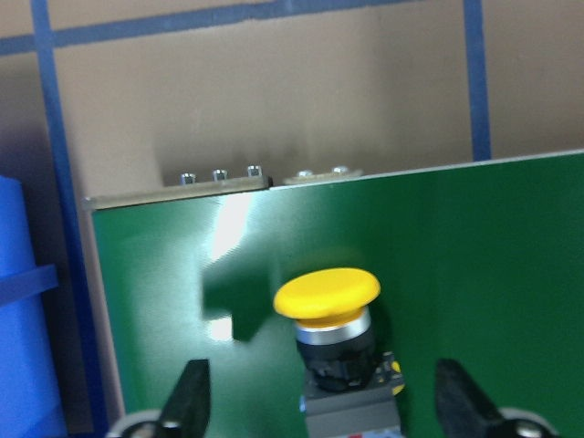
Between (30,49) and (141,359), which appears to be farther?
(30,49)

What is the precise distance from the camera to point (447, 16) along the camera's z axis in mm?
229

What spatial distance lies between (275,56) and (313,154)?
2.30 inches

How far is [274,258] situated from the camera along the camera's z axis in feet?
0.573

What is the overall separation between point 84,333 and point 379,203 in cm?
19.7

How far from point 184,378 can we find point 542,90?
230 millimetres

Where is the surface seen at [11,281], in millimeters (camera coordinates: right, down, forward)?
(-141, 30, 211)

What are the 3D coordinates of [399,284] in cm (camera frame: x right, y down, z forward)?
(4.3, 2.6, 17.4)

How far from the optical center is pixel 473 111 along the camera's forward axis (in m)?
0.233

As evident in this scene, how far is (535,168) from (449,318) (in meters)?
0.069

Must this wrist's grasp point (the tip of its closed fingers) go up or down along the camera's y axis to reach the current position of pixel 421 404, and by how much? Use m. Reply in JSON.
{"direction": "down", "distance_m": 0.020}

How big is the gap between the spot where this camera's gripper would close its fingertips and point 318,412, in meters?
0.018

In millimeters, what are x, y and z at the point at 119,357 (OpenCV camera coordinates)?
(-76, 59, 183)

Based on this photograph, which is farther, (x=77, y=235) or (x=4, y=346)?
(x=77, y=235)

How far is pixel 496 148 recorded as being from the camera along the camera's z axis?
234 mm

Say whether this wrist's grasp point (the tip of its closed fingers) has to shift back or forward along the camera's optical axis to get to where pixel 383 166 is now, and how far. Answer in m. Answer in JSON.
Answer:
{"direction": "forward", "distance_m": 0.078}

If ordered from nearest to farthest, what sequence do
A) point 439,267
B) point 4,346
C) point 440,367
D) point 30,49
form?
point 440,367 → point 439,267 → point 4,346 → point 30,49

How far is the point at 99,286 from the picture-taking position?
0.829 feet

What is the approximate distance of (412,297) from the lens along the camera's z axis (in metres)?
0.174

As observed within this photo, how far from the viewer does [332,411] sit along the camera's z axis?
0.164 m

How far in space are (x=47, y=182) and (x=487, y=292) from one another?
24.2 centimetres

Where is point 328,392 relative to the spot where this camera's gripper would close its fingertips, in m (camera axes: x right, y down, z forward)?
(0.001, 0.010, 0.005)

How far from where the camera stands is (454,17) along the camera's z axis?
0.750ft

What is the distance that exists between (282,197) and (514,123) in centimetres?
14.6

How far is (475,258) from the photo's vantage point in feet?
0.562

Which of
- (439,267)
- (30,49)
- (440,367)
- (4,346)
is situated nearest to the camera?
(440,367)

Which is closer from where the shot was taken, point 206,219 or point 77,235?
point 206,219
